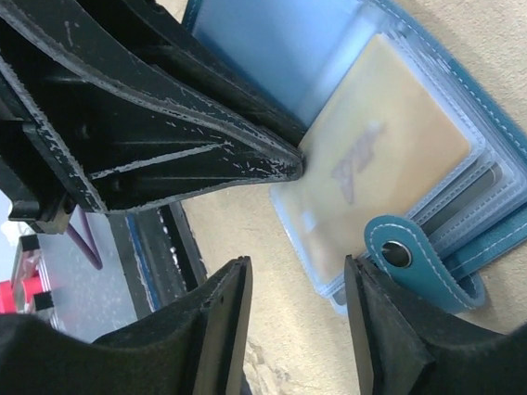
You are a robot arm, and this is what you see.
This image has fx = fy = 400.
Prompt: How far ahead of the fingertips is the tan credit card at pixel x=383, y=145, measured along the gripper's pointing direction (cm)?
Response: around 2.4cm

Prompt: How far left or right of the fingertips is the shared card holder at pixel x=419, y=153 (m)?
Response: 0.039m right

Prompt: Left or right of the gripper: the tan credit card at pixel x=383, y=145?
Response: right

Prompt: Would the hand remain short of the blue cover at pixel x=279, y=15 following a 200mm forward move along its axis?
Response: no

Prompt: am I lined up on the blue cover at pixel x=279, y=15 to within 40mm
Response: no

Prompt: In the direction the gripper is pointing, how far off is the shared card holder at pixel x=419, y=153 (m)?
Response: around 0.014m

